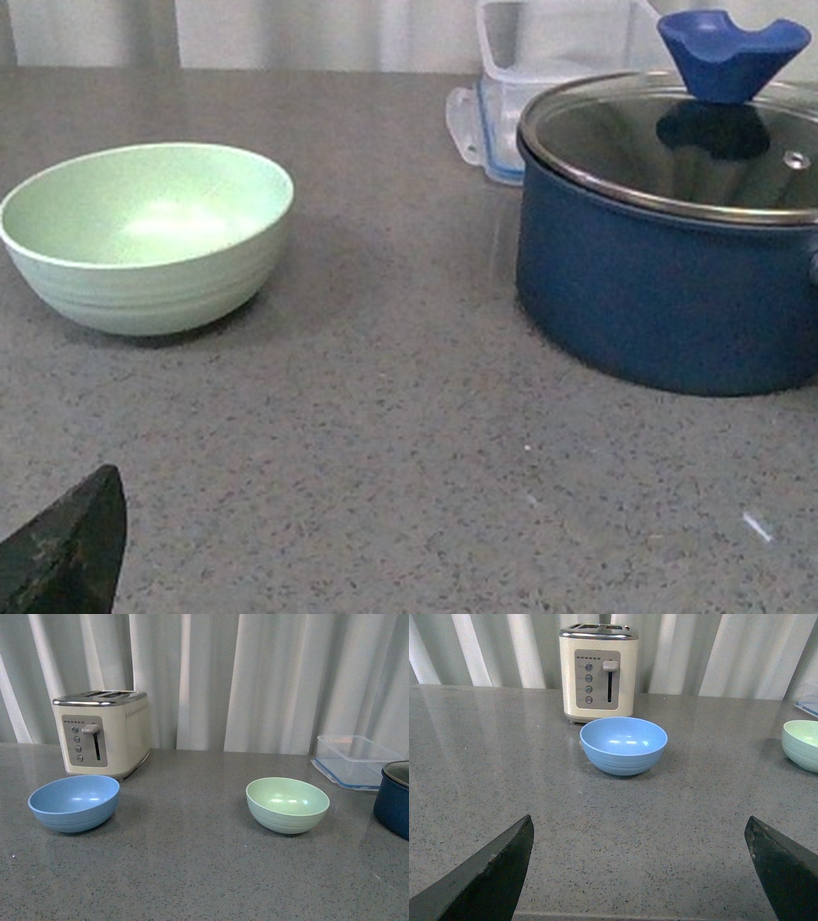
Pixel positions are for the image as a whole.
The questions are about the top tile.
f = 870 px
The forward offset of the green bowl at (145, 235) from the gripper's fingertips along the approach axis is 34.0 centimeters.
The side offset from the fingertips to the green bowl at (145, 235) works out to 14.1 centimeters left.
